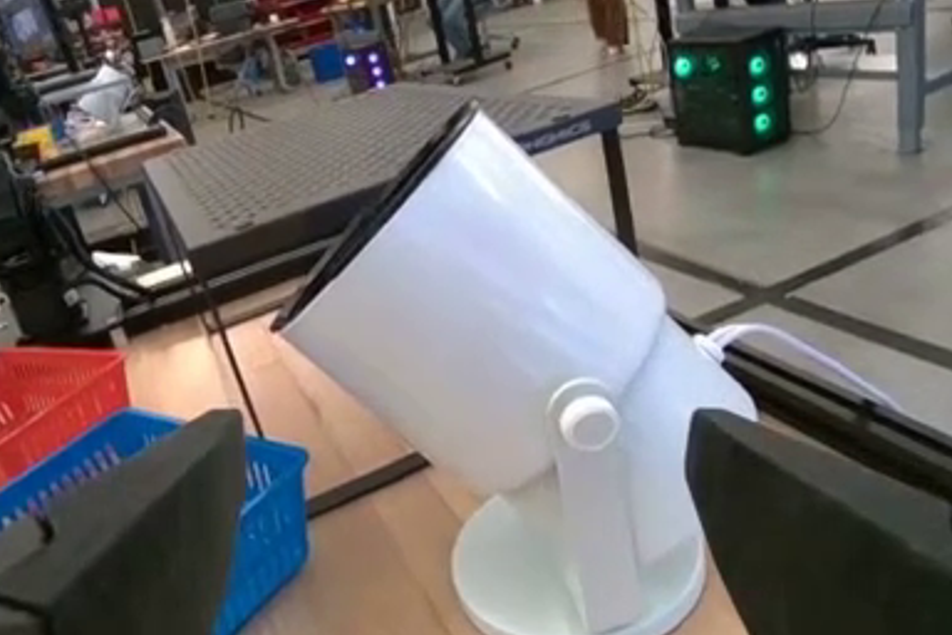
Is it false that the blue basket near (273,539) sits right of the photo's centre?
=> yes
Which side of the image, left or right, is nearer to the red basket near (48,412)?
=> left
